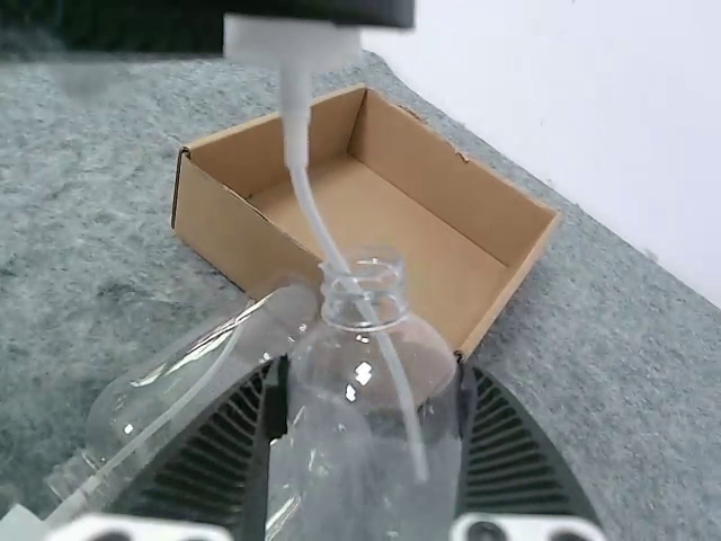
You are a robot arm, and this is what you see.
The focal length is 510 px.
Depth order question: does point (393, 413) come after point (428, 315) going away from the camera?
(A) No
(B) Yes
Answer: (A)
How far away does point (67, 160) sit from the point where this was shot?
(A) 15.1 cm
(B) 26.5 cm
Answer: (B)
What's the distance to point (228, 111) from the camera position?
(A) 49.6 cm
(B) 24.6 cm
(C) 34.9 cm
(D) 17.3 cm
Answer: (C)
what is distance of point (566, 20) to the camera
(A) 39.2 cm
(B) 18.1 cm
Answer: (A)
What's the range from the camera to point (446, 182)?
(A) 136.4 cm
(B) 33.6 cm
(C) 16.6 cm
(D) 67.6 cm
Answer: (B)
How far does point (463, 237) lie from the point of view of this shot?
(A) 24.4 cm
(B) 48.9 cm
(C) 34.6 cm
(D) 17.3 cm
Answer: (C)
